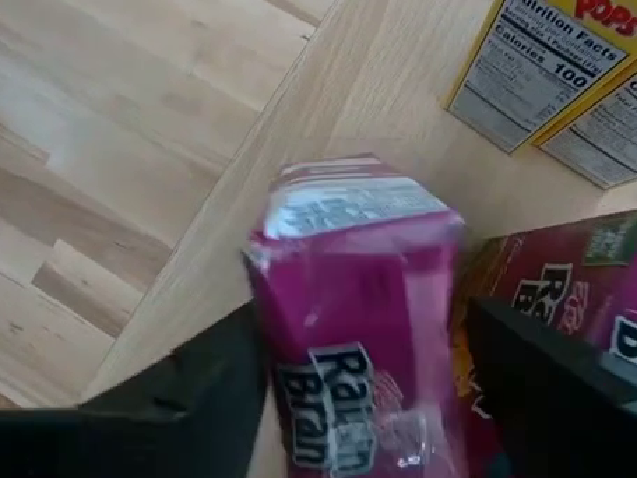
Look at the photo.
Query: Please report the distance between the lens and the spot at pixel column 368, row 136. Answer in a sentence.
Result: I'd estimate 21.9 centimeters.
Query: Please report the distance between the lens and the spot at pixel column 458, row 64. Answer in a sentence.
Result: I'd estimate 21.8 centimeters.
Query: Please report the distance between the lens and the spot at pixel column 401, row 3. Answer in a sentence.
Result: I'd estimate 22.4 centimeters.
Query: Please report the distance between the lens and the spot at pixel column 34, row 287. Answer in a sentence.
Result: I'd estimate 38.6 centimeters.
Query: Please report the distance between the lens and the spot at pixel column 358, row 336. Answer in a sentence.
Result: I'd estimate 8.5 centimeters.
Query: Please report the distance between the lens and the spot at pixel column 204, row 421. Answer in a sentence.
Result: I'd estimate 6.4 centimeters.
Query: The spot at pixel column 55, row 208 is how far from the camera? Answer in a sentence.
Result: It's roughly 39.1 centimeters from the lens.
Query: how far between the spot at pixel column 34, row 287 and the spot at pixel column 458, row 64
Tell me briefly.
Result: Somewhere around 37.2 centimeters.
